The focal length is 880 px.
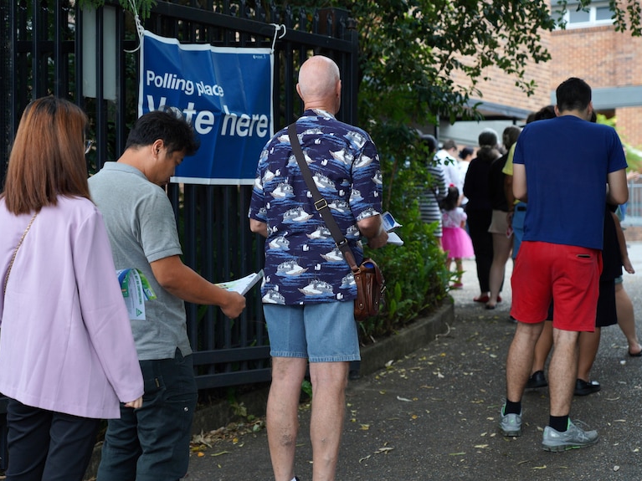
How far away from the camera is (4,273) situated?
9.22 ft

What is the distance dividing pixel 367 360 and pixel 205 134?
2324 mm

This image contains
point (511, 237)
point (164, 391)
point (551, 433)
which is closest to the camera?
point (164, 391)

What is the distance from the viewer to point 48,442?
2903 mm

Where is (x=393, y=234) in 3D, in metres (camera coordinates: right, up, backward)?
(0.34, 0.03, -4.14)

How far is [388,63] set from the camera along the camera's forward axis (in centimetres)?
722

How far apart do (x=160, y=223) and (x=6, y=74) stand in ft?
5.57

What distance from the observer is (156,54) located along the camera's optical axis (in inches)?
190

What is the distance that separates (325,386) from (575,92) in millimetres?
2301

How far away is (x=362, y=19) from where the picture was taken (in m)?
7.17

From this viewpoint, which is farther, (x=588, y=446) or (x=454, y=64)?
(x=454, y=64)

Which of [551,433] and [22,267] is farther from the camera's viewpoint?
[551,433]

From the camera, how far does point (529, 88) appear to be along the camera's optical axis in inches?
331

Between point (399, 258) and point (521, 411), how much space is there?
8.74 ft

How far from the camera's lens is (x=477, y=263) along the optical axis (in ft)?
30.9

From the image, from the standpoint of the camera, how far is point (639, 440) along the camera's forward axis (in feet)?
16.1

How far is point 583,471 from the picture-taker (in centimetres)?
448

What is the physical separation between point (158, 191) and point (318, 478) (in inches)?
58.0

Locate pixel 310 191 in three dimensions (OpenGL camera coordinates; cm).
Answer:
(-5, 21, -377)

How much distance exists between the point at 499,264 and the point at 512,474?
4619 millimetres

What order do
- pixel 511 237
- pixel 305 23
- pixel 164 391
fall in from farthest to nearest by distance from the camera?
pixel 511 237 → pixel 305 23 → pixel 164 391

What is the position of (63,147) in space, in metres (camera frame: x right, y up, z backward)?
(-0.81, 0.29, -2.77)

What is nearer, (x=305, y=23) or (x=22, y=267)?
(x=22, y=267)
